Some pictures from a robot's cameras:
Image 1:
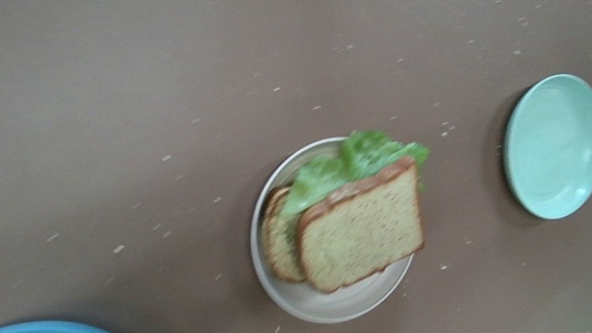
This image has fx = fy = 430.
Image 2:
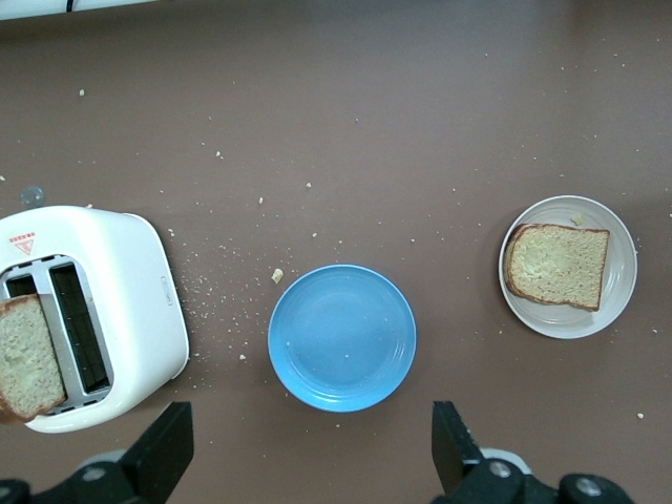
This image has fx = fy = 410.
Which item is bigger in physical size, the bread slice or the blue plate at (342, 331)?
The blue plate
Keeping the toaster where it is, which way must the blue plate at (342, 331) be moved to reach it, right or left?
Left
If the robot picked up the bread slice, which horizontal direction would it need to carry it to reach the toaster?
Left
